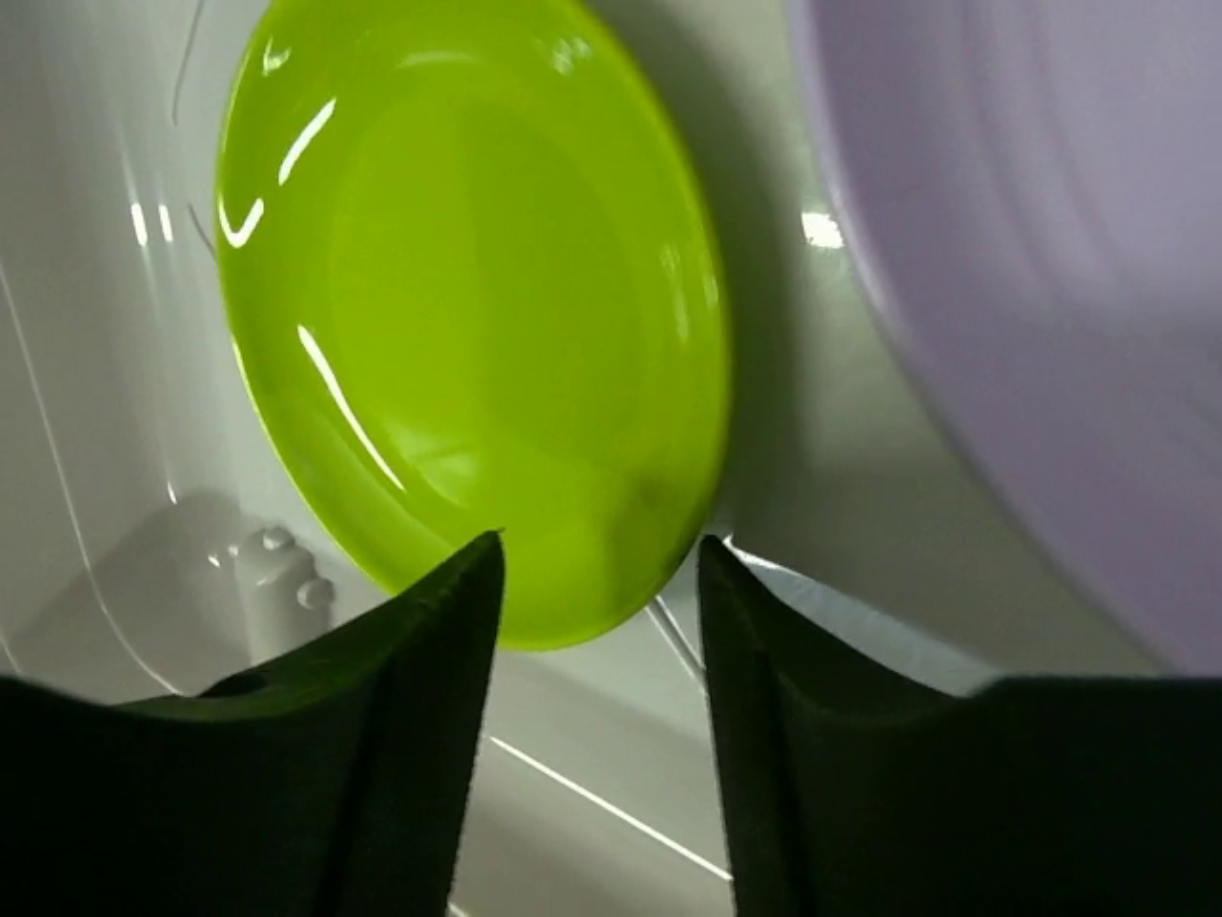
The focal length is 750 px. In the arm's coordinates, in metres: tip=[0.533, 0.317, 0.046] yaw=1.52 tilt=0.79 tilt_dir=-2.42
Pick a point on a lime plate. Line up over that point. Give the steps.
Lime plate: at (478, 306)
Spot straight below the gripper: (626, 533)
Offset right in the image ≈ -0.041 m
Offset up in the image ≈ 0.043 m
Image right, in the arm's axes = (cos(yaw), sin(yaw)) = (cos(1.52), sin(1.52)) = (0.051, 0.999)
Image up, in the arm's axes = (-sin(yaw), cos(yaw)) = (-0.999, 0.051)
Move = offset right * image right + offset up * image up = -0.041 * (0.051, 0.999) + 0.043 * (-0.999, 0.051) = (-0.045, -0.039) m
Target = tip + move = (0.533, 0.317) + (-0.045, -0.039) = (0.488, 0.278) m
Length of the move = sqrt((-0.045)^2 + (-0.039)^2) = 0.060 m
Lined up already (within 0.02 m)? 0.060 >= 0.02, so no
